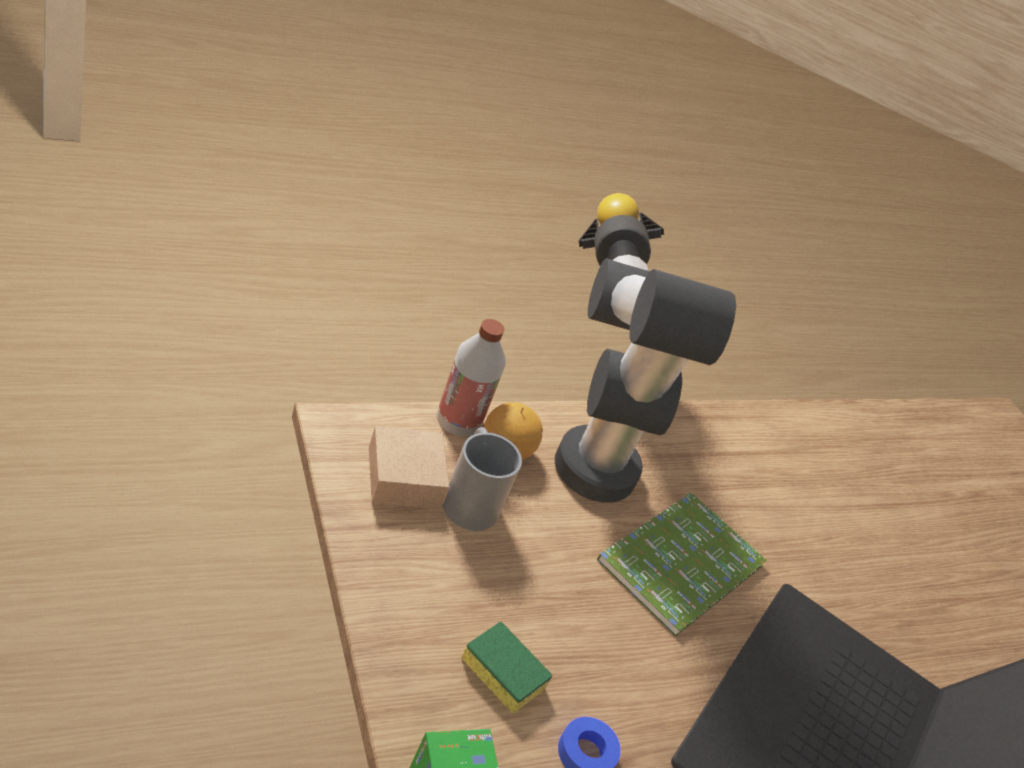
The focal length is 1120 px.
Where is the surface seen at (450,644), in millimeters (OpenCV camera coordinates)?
(-68, 289, 1242)

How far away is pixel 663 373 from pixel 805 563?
37.6cm

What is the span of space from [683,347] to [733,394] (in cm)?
151.5

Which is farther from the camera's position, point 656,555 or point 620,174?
point 620,174

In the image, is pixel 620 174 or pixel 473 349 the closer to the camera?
pixel 473 349

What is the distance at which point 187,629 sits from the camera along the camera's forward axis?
1842 mm

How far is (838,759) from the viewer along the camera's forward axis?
1.265 m

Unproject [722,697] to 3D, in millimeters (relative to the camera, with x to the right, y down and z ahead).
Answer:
(241, 359, 1282)

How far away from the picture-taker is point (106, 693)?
1.722 m

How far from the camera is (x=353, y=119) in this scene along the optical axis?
3149 millimetres

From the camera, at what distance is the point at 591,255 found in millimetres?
2998

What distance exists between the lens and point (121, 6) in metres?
3.231

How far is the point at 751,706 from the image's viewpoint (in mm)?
1285

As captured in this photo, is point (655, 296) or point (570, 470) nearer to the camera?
point (655, 296)

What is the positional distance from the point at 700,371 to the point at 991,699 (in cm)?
153.5

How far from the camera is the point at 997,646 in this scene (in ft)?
4.888

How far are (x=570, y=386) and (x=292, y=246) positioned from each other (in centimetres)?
73.9
